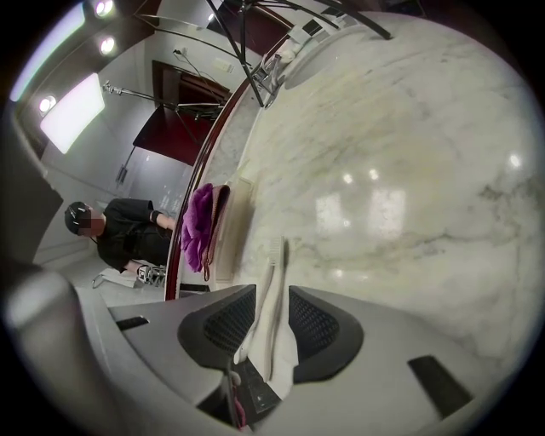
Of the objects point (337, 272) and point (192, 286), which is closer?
point (337, 272)

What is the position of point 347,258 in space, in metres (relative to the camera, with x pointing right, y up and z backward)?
(0.053, -0.027, -0.084)

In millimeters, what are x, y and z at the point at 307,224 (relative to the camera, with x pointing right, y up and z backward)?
(33, -3, -123)

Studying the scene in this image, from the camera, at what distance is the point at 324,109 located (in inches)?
5.41

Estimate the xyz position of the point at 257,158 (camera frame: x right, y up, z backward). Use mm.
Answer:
(-41, 152, -291)

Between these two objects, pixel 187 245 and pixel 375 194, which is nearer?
pixel 375 194

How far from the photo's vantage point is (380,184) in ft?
0.24

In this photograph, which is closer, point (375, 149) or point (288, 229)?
point (375, 149)

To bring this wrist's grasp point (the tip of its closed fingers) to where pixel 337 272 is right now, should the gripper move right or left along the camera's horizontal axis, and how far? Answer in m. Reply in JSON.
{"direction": "right", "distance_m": 0.055}

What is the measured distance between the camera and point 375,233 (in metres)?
0.07

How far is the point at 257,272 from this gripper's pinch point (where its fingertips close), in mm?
70

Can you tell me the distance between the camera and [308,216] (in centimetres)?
12.4

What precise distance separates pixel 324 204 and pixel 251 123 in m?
0.52

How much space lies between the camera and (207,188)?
23.0cm

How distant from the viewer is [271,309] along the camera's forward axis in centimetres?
13.0

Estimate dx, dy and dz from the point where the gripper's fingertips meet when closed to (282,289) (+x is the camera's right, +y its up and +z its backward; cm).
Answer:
(1.5, -2.1, -2.1)

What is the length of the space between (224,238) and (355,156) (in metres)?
0.22

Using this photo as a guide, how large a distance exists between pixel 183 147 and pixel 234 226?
5.719 feet

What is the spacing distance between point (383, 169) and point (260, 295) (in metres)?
0.18

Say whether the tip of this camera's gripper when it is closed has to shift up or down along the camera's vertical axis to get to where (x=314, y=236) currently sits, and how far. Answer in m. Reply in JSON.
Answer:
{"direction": "up", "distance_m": 0.039}

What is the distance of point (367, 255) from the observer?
73 millimetres

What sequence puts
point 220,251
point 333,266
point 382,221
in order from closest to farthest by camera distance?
point 382,221, point 333,266, point 220,251

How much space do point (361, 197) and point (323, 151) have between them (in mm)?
74

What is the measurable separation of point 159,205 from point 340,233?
2.65 metres

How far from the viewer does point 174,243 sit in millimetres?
304

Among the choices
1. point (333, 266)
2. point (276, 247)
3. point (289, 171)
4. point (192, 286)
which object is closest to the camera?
point (333, 266)

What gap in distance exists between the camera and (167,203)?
6.048 feet
